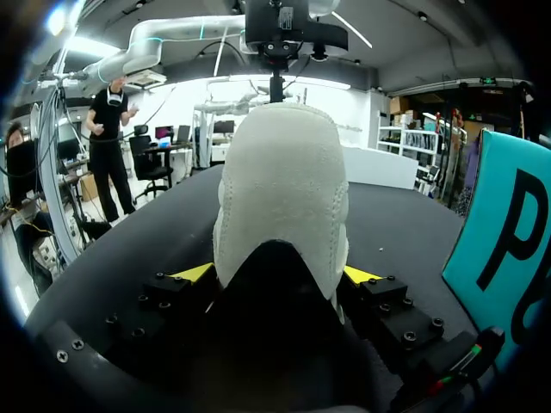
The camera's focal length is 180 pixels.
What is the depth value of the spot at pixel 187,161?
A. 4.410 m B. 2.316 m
B
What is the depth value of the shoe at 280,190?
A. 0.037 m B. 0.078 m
B
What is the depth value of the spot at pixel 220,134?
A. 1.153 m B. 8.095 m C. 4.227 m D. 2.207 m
C
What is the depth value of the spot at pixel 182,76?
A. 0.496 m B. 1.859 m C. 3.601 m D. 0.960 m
C
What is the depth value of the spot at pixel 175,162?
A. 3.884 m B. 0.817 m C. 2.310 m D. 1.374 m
C
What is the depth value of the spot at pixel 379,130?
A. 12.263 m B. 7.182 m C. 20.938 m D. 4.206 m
D
